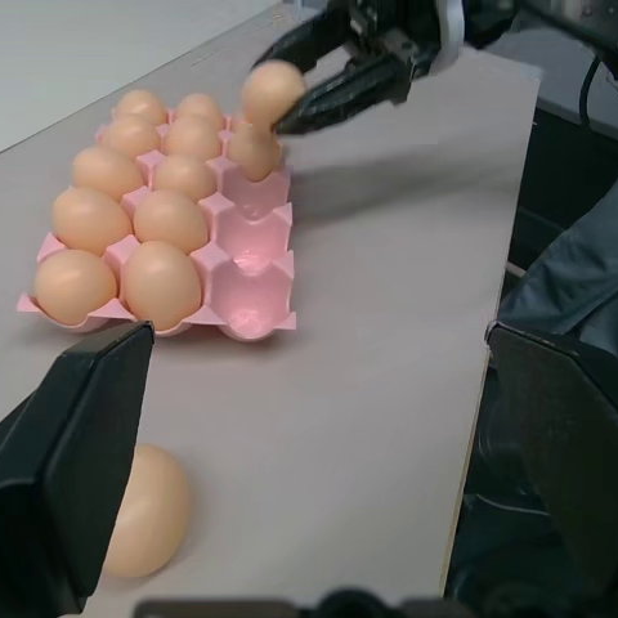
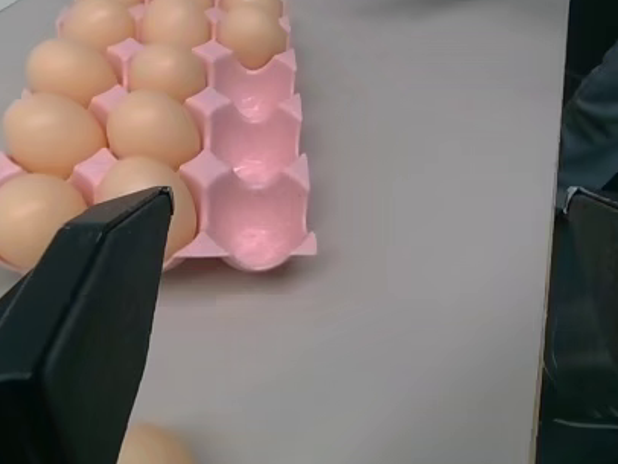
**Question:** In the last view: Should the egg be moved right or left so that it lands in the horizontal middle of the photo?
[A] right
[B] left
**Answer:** [A]

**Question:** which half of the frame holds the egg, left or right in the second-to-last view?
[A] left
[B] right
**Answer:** [A]

